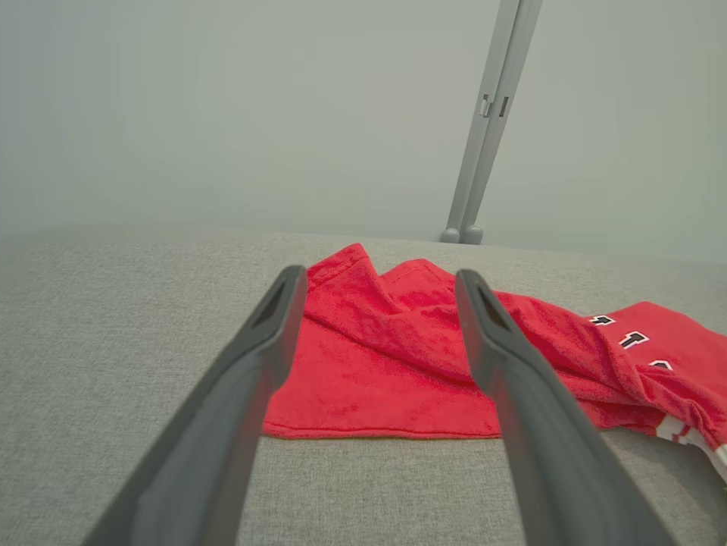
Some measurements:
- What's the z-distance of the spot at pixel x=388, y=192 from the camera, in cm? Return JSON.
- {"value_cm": 69.8}
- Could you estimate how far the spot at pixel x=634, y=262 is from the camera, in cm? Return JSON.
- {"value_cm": 46.0}
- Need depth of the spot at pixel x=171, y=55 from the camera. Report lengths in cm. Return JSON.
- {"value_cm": 54.8}
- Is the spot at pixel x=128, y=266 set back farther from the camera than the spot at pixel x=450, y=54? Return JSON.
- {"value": false}
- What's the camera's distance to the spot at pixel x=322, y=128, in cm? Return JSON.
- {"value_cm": 62.3}
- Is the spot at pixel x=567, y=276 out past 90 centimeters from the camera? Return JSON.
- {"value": false}
